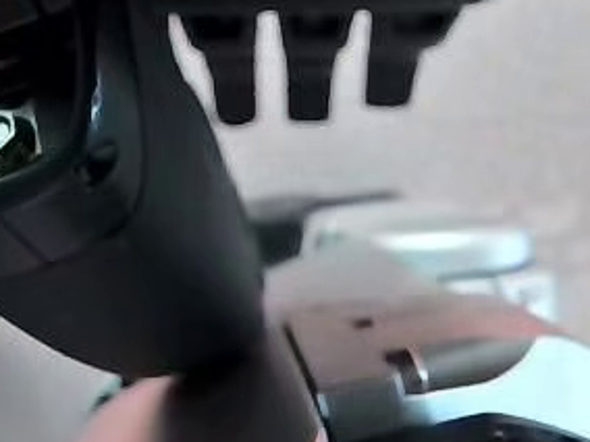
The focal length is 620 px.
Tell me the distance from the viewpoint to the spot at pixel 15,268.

About 6.2 cm

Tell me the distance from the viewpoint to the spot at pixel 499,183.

About 60.8 cm

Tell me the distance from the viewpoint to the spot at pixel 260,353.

About 9.8 cm

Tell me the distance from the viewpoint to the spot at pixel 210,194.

About 7.9 cm

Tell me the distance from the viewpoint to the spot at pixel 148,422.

About 9.3 cm

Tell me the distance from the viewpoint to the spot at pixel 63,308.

About 7.2 cm

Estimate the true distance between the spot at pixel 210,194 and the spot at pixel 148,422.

About 3.8 cm

